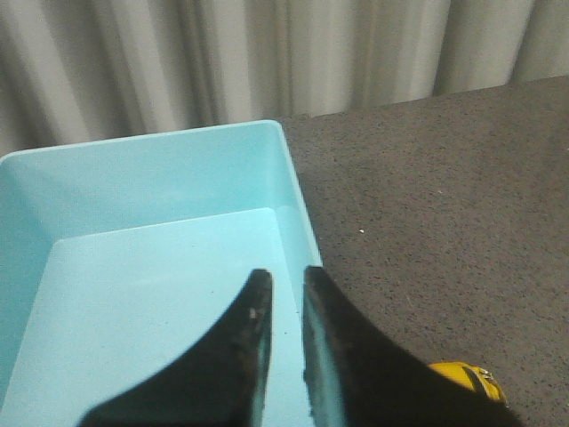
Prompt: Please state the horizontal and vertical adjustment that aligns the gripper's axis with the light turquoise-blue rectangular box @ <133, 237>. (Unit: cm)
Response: left: 14.0cm / down: 11.2cm

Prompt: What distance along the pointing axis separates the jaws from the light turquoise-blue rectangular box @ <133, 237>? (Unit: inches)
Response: 11.1in

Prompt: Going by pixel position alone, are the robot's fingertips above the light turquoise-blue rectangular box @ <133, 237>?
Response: no

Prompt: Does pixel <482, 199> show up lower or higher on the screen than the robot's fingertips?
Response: higher

